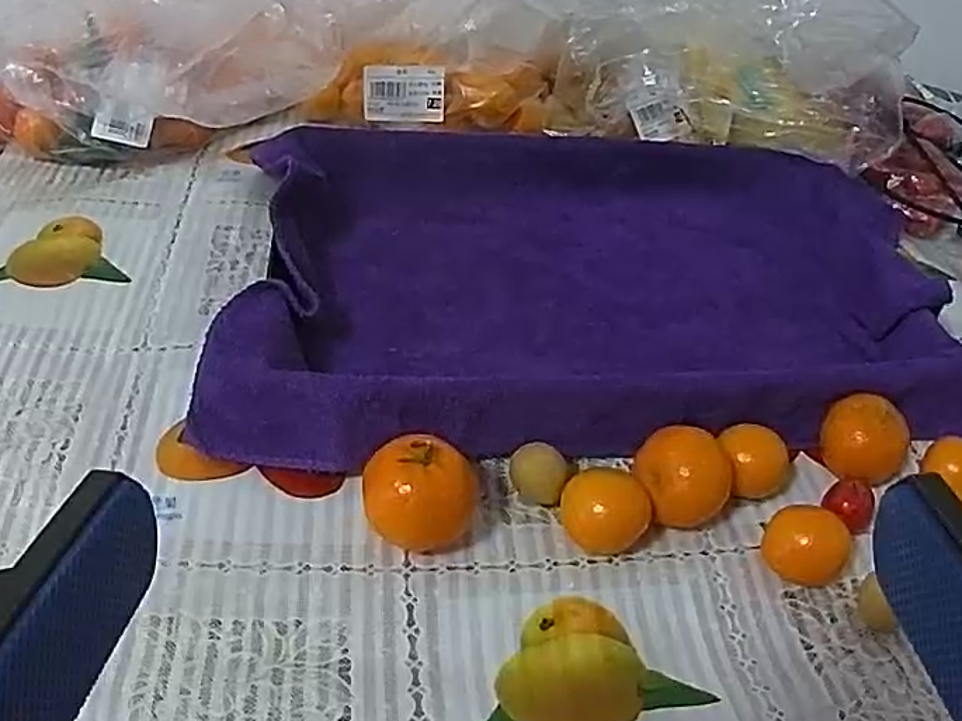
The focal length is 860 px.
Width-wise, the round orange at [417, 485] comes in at 0.043 m.
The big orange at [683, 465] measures 0.035 m across.
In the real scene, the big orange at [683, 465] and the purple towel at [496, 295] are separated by 0.152 m, point to point.
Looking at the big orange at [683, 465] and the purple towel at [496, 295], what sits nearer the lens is the big orange.
